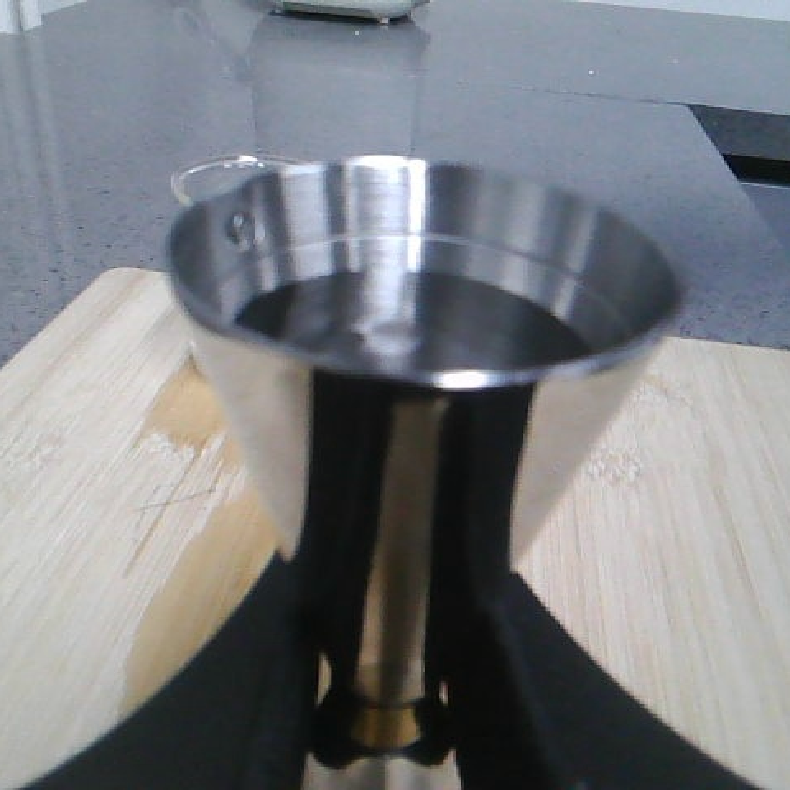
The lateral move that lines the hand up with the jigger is 4 millimeters to the right.
